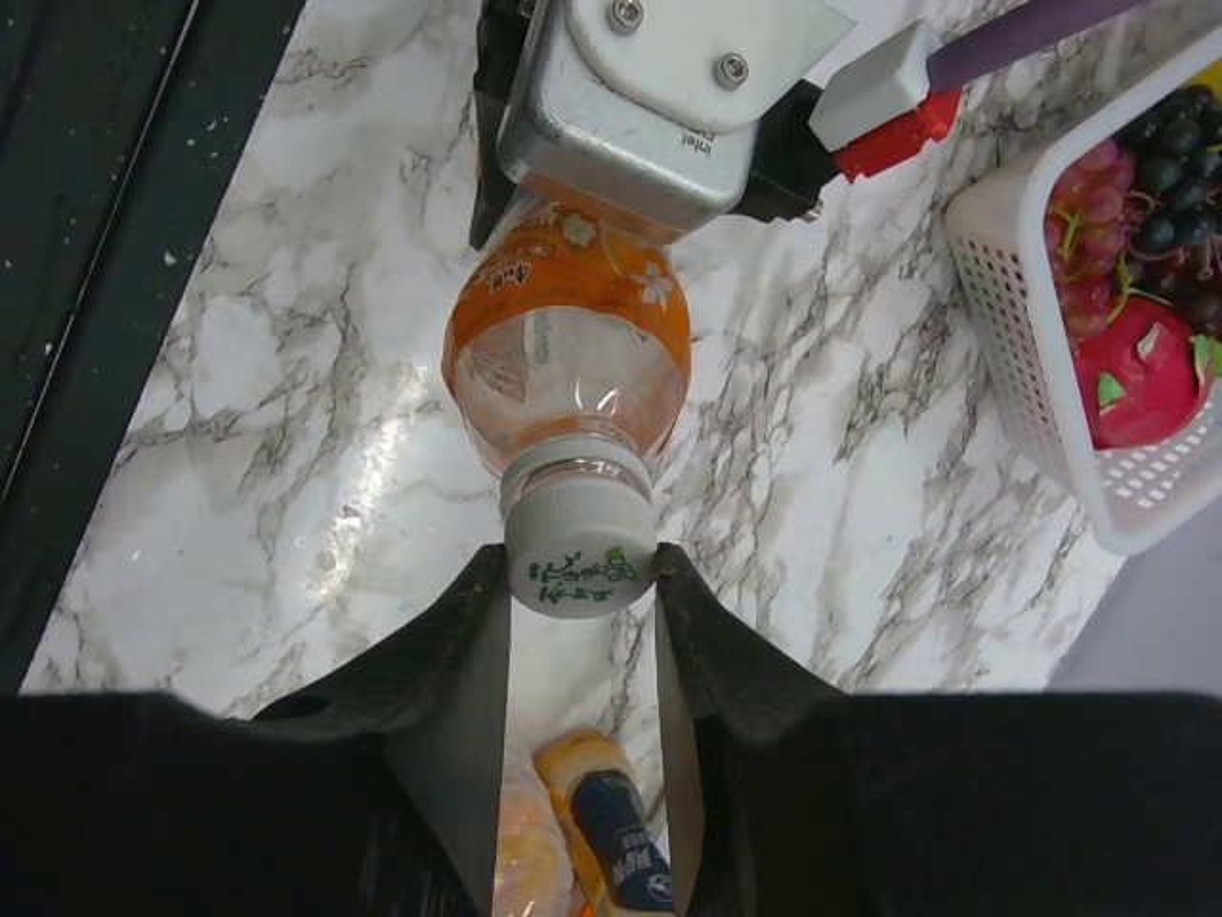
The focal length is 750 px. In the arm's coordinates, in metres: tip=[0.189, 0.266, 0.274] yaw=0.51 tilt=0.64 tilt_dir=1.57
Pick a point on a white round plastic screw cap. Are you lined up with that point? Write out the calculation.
White round plastic screw cap: at (579, 554)
Where the gripper would land, going straight down: (585, 561)
Error right in the picture ≈ -0.004 m
Error up in the picture ≈ 0.006 m
Picture right, in the arm's axes = (cos(yaw), sin(yaw)) = (cos(0.51), sin(0.51)) = (0.873, 0.488)
Picture up, in the arm's axes = (-sin(yaw), cos(yaw)) = (-0.488, 0.873)
Move = error right × picture right + error up × picture up = -0.004 × (0.873, 0.488) + 0.006 × (-0.488, 0.873) = (-0.006, 0.003) m
Target = tip + move = (0.189, 0.266) + (-0.006, 0.003) = (0.183, 0.269) m
Distance to move = √((-0.006)² + 0.003²) = 0.007 m
Lined up (within 0.02 m)? 0.007 < 0.02, so yes
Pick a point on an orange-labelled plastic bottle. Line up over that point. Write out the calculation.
Orange-labelled plastic bottle: at (568, 363)
Where the gripper would land, going straight down: (585, 561)
Error right in the picture ≈ 0.004 m
Error up in the picture ≈ 0.036 m
Picture right, in the arm's axes = (cos(yaw), sin(yaw)) = (cos(0.51), sin(0.51)) = (0.873, 0.488)
Picture up, in the arm's axes = (-sin(yaw), cos(yaw)) = (-0.488, 0.873)
Move = error right × picture right + error up × picture up = 0.004 × (0.873, 0.488) + 0.036 × (-0.488, 0.873) = (-0.014, 0.033) m
Target = tip + move = (0.189, 0.266) + (-0.014, 0.033) = (0.175, 0.299) m
Distance to move = √((-0.014)² + 0.033²) = 0.036 m
Lined up before the move (within 0.02 m)? 0.036 ≥ 0.02, so no
